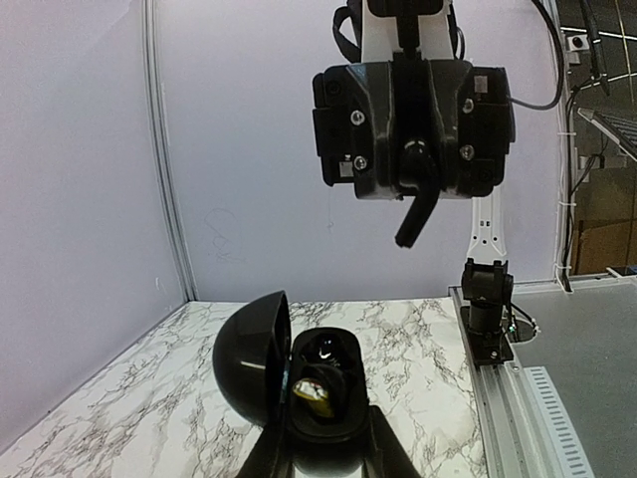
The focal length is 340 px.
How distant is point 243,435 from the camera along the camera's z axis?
40.2 cm

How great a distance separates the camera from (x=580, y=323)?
0.513m

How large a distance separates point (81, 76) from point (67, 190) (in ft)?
0.890

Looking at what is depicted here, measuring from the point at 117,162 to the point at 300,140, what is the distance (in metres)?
0.456

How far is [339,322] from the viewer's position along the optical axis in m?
0.692

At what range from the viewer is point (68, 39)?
0.502 metres

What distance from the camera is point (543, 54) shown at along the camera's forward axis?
55.8 cm

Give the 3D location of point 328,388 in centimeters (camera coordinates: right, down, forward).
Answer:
(0.1, 3.4, 7.6)

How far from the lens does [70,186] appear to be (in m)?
0.564

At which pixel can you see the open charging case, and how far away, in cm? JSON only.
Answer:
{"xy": [320, 373], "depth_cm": 7.9}

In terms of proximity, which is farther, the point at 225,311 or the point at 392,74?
the point at 225,311

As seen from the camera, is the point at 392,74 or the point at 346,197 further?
the point at 346,197

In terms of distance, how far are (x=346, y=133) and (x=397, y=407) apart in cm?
39.4

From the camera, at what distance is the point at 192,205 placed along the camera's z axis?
34.68 inches

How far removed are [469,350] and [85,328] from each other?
0.763 m

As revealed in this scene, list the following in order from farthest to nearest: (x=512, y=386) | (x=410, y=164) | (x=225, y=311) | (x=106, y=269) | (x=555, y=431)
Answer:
(x=225, y=311) → (x=106, y=269) → (x=512, y=386) → (x=555, y=431) → (x=410, y=164)

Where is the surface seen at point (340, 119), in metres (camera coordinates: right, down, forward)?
(0.008, -0.064, 0.163)

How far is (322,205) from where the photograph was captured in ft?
2.597
